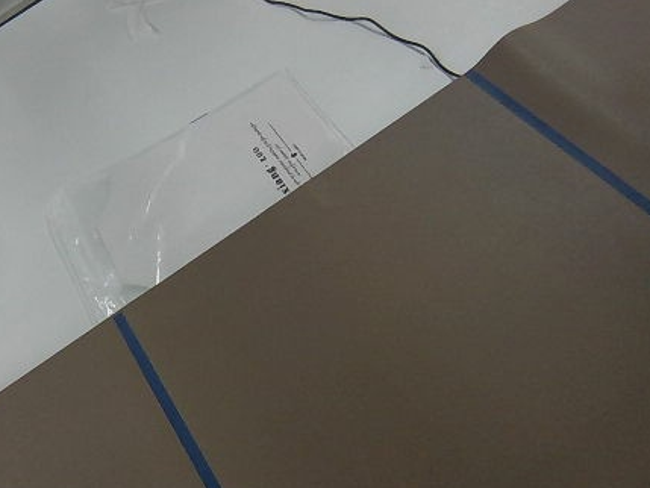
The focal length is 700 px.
> Compute the depth of the point at (270, 450) in camera coordinates. (Unit: inches) Digits only.
20.7
> Between the point at (629, 464) and the point at (382, 376), how far is it in inches? Digits only.
7.1
> Relative to the camera, is the point at (440, 279) nearer than the point at (443, 462)? Write 1 for yes and 0 for no.
0
> Which object has the greater depth, the point at (20, 76) or the point at (382, 376)?
point at (20, 76)
